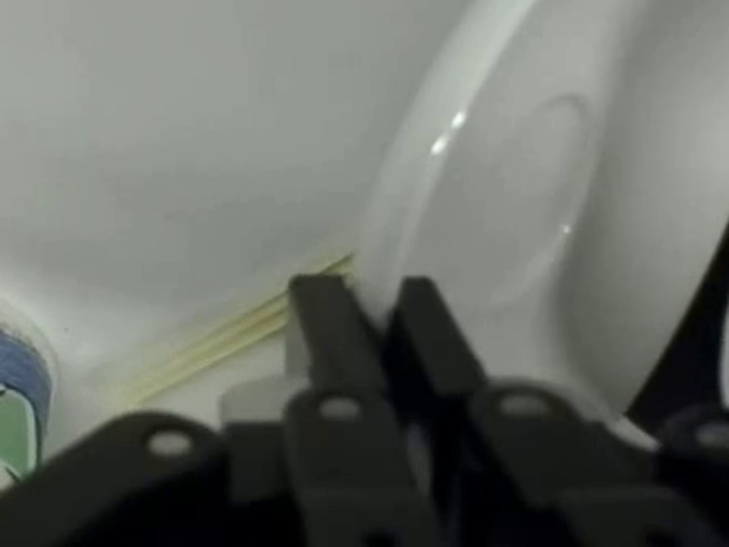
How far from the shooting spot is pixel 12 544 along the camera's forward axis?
0.102 metres

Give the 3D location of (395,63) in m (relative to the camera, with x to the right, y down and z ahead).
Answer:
(0.007, -0.053, 0.309)

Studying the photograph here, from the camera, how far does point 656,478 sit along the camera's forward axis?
127mm

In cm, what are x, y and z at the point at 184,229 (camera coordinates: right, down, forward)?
(-5.2, -1.3, 34.9)

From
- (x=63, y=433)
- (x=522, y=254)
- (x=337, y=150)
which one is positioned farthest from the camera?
(x=63, y=433)

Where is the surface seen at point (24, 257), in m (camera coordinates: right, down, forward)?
(-0.102, -0.004, 0.357)

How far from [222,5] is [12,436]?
0.422 feet

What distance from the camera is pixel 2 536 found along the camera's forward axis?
103 millimetres

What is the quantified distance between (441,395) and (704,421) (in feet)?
0.088

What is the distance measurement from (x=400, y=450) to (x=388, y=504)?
0.058 ft

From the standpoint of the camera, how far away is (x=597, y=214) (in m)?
0.242

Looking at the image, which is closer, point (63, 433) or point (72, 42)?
point (72, 42)

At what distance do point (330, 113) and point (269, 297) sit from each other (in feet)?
0.229

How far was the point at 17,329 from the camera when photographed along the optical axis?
357 millimetres

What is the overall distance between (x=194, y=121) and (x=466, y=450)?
0.207 metres

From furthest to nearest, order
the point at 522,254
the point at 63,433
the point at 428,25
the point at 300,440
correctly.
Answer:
1. the point at 63,433
2. the point at 428,25
3. the point at 522,254
4. the point at 300,440

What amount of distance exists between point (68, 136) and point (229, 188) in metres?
0.047

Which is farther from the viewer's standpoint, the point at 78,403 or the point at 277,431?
the point at 78,403

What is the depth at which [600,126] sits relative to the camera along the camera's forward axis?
23.1cm

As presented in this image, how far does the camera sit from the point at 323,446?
4.85 inches

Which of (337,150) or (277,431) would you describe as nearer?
(277,431)

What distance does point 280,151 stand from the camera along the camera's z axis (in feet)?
1.077

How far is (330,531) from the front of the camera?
102 millimetres
